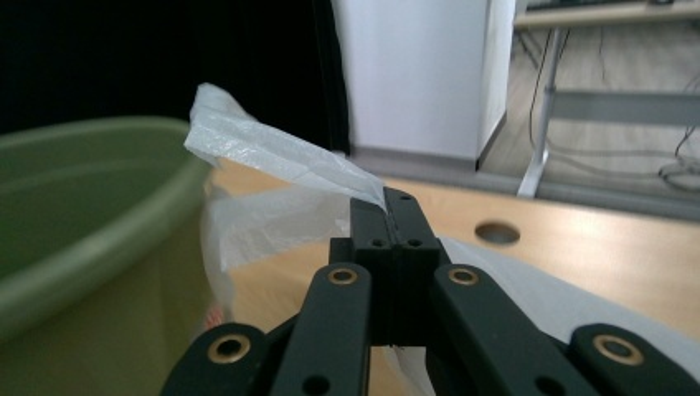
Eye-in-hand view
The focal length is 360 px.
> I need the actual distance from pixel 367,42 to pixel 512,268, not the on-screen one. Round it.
164 cm
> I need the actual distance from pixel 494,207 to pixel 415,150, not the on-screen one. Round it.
153 cm
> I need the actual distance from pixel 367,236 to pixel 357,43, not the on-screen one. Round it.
187 cm
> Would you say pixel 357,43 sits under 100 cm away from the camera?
No
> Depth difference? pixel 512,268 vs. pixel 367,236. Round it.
26 cm
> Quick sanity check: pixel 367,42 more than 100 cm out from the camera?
Yes
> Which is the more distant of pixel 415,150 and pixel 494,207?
Pixel 415,150
